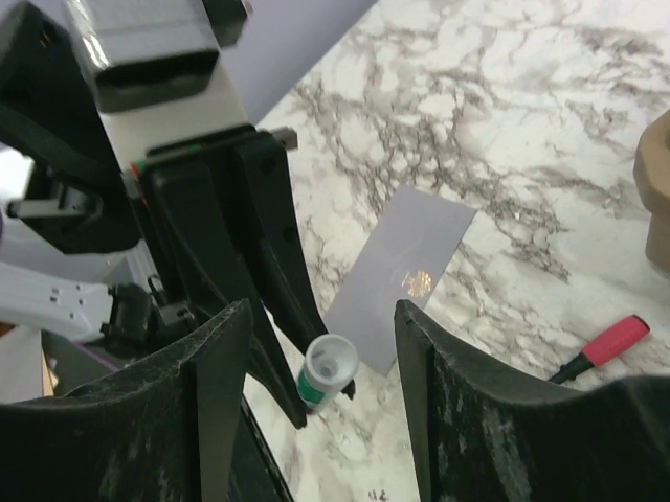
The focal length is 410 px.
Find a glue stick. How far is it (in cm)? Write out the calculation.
Pixel: (329, 368)
Edges: (306, 356), (341, 389)
Span in pixels = √((341 − 306)² + (389 − 356)²) = 48 px
Physical span ≈ 1.8 cm
Depth = focal length × physical span / span in pixels = 410 × 1.8 / 48 = 15.4 cm
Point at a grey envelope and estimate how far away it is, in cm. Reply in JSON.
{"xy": [401, 264], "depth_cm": 50.1}
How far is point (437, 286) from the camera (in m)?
0.470
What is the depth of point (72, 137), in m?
0.203
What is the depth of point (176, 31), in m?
0.130
